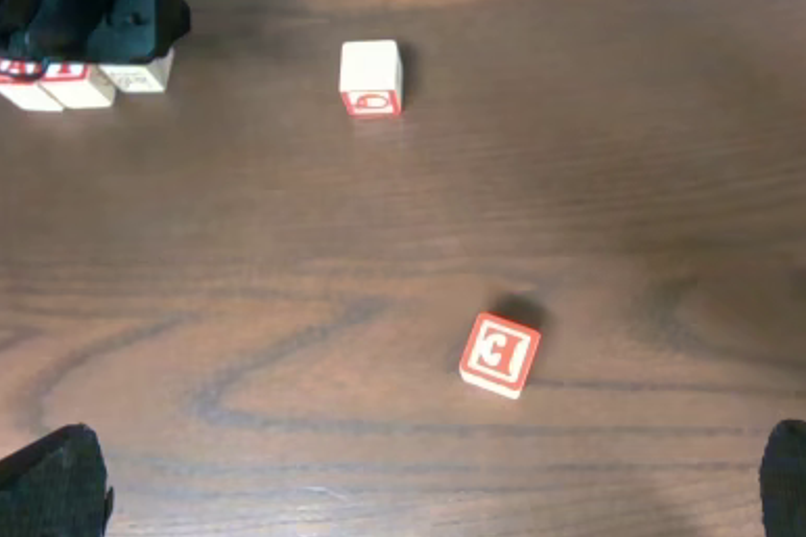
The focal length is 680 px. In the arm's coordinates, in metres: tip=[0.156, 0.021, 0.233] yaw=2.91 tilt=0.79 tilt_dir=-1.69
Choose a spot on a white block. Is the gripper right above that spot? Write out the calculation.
White block: at (24, 92)
Spot straight below the gripper: (482, 482)
Gap right in the image ≈ -0.264 m
Gap up in the image ≈ 0.211 m
Image right, in the arm's axes = (cos(yaw), sin(yaw)) = (cos(2.91), sin(2.91)) = (-0.973, 0.230)
Image up, in the arm's axes = (-sin(yaw), cos(yaw)) = (-0.230, -0.973)
Move = gap right × image right + gap up × image up = -0.264 × (-0.973, 0.230) + 0.211 × (-0.230, -0.973) = (0.208, -0.266) m
Goal = tip + move = (0.156, 0.021) + (0.208, -0.266) = (0.364, -0.245) m
Distance to move = √(0.208² + (-0.266)²) = 0.338 m
Lined up (within 0.02 m)? 0.338 ≥ 0.02, so no
